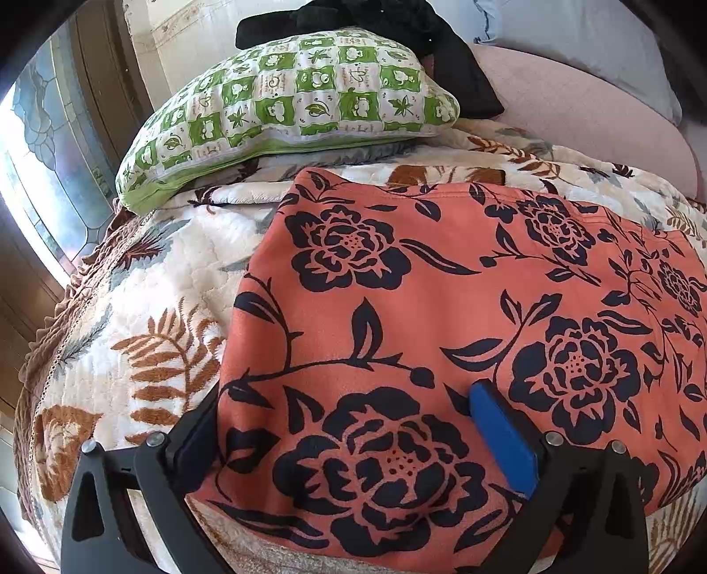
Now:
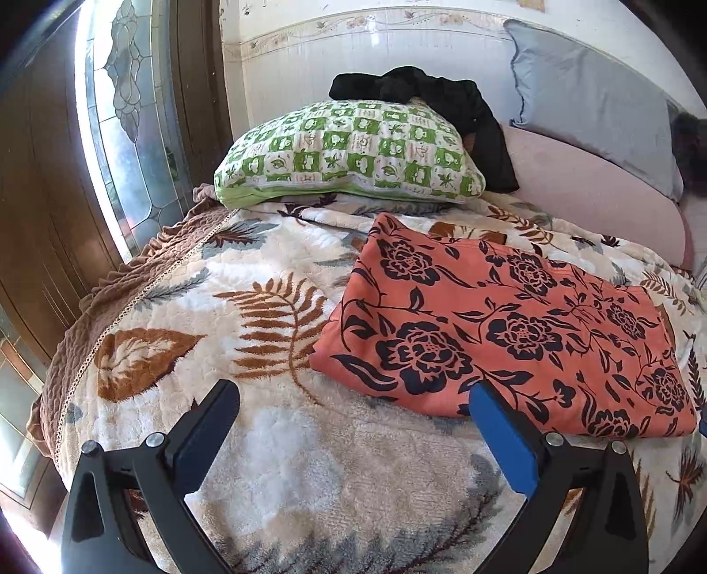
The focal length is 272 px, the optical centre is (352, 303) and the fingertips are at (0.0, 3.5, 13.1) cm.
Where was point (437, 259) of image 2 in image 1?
[402, 227]
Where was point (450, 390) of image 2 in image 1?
[439, 548]
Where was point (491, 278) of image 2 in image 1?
[501, 246]
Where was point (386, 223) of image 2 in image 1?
[311, 182]
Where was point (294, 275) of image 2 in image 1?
[185, 301]
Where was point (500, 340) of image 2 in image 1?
[537, 395]
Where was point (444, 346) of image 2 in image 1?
[428, 455]
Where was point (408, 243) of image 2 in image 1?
[350, 208]
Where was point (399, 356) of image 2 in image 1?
[329, 483]
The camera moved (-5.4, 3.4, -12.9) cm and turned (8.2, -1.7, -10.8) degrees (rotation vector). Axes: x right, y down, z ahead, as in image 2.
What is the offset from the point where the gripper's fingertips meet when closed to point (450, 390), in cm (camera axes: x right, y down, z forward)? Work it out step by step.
Same point in image 1: (439, 548)
Lens distortion: too large to triangulate
Depth ~ 17.3 cm
Right of the camera ~ 6.8 cm
Down from the camera ~ 6.1 cm
Offset = (right, down, depth) - fingertips = (6.8, 6.1, 17.3) - (0.0, 3.5, 13.1) = (6.8, 2.6, 4.2) cm
Between the fingers? no
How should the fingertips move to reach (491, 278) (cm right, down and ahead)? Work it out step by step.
Same point in image 1: (501, 246)
Lens distortion: noticeable, but triangulation still works here
With the camera's turn undone = (501, 246) rotated by (-8.2, 1.7, 10.8) degrees = (514, 314)
Parallax in y = 314 - 278 = 36 px
Pixels from centre = 314 - 303 = 11 px
Depth = (focal length * move down - pixels from centre * move ahead) / parallax = (272 * 3.4 - 11 * (-12.9)) / 36 = (924.8 - (-141.9)) / 36 = 1066.7 / 36 = 29.6 cm
Right of the camera ~ 16.7 cm
Down from the camera ~ -3.0 cm
Offset = (right, down, depth) - fingertips = (16.7, -3.0, 29.6) - (0.0, 3.5, 13.1) = (16.7, -6.5, 16.5) cm
Between the fingers? no
